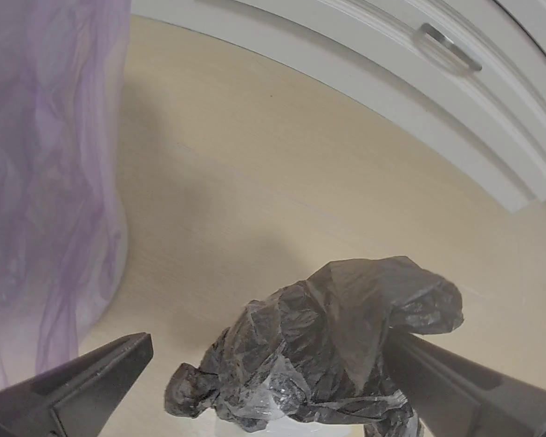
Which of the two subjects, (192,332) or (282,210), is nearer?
(192,332)

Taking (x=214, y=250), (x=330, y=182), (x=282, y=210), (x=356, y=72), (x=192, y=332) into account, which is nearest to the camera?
(x=192, y=332)

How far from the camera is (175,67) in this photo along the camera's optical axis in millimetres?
311

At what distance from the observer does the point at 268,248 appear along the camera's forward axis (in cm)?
23.5

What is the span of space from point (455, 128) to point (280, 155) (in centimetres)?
33.1

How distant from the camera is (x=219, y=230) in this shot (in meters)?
0.229

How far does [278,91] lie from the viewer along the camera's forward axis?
13.65 inches

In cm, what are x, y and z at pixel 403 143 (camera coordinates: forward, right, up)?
(38.7, 23.1, 13.0)

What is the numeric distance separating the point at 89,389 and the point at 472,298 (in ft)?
1.401

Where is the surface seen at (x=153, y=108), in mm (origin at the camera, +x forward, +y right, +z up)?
(268, -150, 140)

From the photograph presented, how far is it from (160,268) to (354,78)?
0.400 meters

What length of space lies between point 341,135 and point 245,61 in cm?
20.4

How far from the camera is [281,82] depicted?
359 mm

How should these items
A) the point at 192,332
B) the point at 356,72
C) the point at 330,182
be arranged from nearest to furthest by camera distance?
1. the point at 192,332
2. the point at 330,182
3. the point at 356,72

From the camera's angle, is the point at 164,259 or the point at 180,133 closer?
the point at 164,259

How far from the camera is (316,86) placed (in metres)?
0.383

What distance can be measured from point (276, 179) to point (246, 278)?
0.384 feet

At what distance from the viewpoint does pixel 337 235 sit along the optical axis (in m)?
0.264

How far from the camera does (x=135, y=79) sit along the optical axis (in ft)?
0.919

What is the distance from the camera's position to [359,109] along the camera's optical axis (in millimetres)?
388

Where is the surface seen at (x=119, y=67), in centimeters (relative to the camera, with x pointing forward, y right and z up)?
(27.8, -22.4, 22.2)

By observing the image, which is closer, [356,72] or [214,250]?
[214,250]

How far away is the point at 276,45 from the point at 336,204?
0.293 metres
